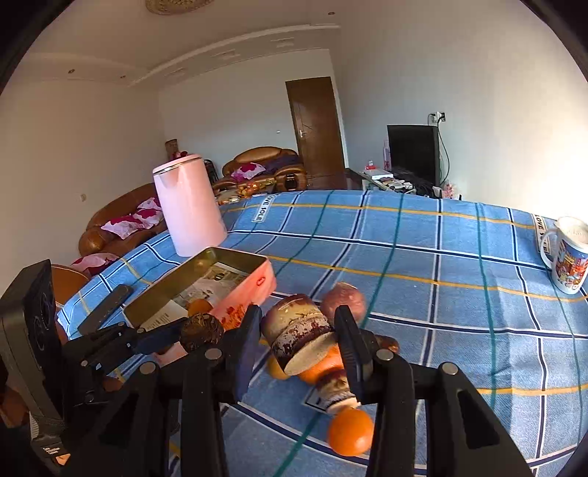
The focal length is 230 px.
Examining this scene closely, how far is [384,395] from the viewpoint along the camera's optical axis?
5.8 cm

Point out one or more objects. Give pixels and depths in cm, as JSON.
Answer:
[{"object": "brown cut root chunk", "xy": [300, 338], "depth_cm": 9.8}]

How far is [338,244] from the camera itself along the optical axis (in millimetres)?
394

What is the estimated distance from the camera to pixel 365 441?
0.109 metres

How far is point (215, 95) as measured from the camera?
3.327m

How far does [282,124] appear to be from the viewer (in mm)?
3754

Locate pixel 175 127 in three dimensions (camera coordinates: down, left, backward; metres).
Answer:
(-2.506, 2.416, -3.508)

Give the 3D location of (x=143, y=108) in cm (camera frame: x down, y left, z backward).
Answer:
(-266.9, 283.0, -280.7)

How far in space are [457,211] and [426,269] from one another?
0.489 ft

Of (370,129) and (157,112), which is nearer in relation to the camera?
(370,129)

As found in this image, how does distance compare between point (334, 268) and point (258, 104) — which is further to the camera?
point (258, 104)

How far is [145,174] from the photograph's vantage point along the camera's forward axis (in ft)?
9.930

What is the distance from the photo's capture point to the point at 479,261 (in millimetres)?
270

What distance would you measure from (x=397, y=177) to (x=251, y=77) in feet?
11.248

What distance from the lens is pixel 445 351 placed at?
174 millimetres

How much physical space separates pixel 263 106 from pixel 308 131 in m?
1.009

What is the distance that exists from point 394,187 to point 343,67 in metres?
2.690

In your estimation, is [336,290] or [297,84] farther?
[297,84]
